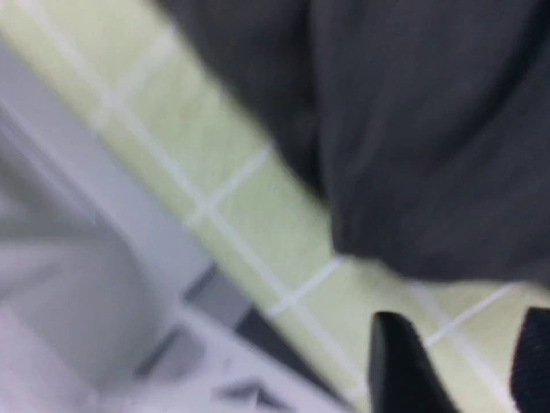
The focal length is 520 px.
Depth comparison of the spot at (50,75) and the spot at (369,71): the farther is the spot at (50,75).
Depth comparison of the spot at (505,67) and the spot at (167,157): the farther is the spot at (167,157).
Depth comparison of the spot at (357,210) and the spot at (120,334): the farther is the spot at (120,334).
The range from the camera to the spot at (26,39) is 0.182 m.
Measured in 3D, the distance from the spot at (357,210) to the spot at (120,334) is 0.256 m.
